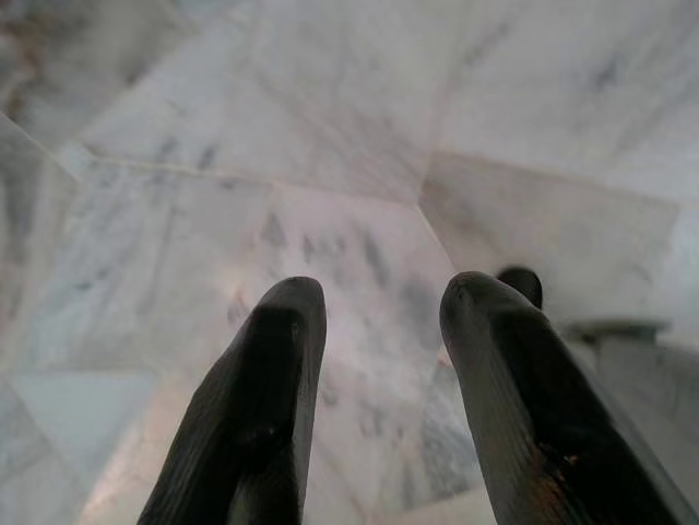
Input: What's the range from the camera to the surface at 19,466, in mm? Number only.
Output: 779
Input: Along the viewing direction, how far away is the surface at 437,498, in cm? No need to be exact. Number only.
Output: 63
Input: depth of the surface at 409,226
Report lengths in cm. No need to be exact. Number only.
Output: 64
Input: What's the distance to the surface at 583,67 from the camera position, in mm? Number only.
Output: 614
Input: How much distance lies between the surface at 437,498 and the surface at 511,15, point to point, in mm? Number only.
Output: 702
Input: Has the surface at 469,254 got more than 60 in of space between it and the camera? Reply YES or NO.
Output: NO.
